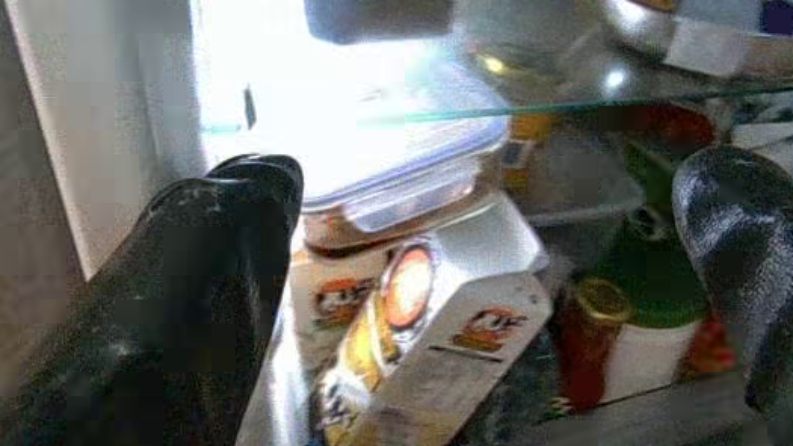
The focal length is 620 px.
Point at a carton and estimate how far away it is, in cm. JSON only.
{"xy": [458, 304], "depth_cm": 32.5}
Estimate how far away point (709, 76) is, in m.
0.291
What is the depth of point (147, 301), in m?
0.060
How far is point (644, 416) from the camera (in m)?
0.458
